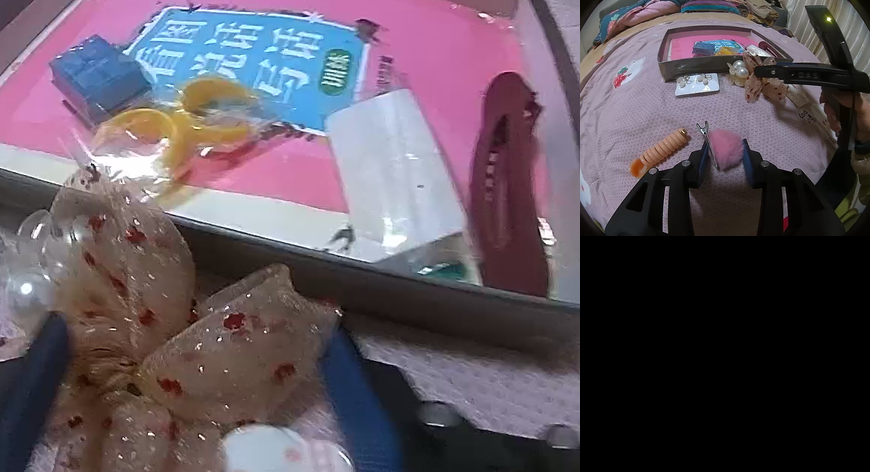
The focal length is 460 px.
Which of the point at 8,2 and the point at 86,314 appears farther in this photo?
the point at 8,2

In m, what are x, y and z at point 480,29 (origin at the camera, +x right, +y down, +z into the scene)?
(0.123, -0.121, 0.246)

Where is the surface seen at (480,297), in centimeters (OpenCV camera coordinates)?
(5.4, 1.7, 12.1)

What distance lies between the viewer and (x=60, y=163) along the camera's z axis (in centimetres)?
18.1

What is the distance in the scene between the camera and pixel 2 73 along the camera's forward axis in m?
0.218

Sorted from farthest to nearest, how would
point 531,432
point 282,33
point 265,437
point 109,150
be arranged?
point 282,33 > point 109,150 > point 531,432 > point 265,437

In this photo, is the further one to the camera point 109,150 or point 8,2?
point 8,2

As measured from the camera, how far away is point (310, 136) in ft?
0.632

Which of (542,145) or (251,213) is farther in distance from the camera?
(542,145)

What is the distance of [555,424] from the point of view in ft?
0.425

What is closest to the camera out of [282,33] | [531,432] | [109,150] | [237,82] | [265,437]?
[265,437]

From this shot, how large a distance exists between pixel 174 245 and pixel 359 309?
0.205 feet

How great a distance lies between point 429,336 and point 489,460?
7.6 cm

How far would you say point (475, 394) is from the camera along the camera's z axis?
136mm

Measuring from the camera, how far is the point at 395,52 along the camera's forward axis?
0.742ft

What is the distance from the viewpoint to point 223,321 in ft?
0.348

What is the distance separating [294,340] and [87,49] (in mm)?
166

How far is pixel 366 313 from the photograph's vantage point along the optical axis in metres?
0.145

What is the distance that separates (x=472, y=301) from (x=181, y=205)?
110 mm

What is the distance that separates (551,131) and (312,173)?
0.120 metres

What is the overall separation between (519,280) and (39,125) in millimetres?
215

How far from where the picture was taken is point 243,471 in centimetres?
10.3

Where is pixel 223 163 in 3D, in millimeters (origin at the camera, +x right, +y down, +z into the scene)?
(-26, -29, 183)
